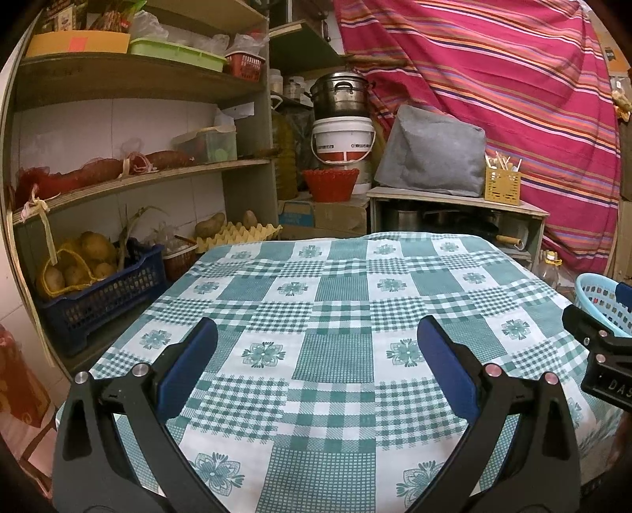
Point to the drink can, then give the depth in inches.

not in view

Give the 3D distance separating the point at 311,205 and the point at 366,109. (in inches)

about 22.6 in

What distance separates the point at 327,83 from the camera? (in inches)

about 36.7 in

